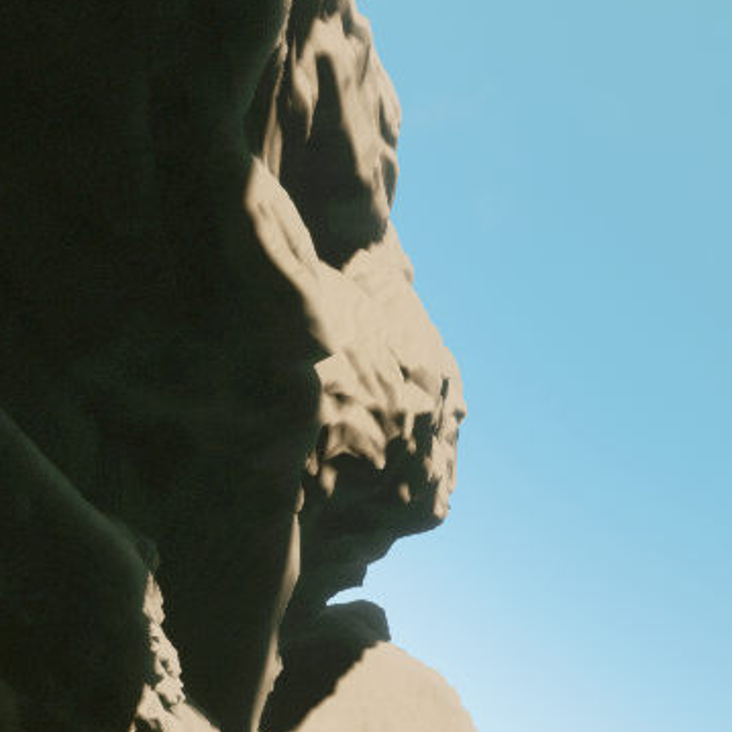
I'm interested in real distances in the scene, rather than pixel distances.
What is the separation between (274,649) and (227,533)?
23.7 ft

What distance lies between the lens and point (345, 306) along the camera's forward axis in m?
42.2

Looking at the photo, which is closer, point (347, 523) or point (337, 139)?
point (347, 523)

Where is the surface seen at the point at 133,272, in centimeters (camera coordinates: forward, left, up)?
(2034, 685, 270)

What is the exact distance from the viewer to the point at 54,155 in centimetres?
1800

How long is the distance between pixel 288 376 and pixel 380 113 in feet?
107

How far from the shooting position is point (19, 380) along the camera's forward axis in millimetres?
18050

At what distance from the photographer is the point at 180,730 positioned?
1882cm

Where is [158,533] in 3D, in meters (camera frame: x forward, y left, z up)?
(25.32, 7.89, -6.49)

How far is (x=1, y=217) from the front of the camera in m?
18.2

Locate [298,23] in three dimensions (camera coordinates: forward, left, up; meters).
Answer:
(41.13, 3.86, 20.31)

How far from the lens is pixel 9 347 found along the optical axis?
17955mm

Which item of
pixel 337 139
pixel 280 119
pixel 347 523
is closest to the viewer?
pixel 280 119

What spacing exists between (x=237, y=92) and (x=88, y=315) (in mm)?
11009

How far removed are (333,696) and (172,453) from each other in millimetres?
21998

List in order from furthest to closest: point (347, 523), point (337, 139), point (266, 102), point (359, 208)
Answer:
point (359, 208)
point (337, 139)
point (347, 523)
point (266, 102)

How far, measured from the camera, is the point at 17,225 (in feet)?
60.2

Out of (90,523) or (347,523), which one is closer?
(90,523)

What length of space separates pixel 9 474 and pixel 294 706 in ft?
94.8

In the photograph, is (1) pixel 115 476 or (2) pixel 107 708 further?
(1) pixel 115 476

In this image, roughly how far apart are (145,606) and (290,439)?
450 inches

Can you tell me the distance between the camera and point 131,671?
16.8m

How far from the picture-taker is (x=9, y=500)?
1495cm
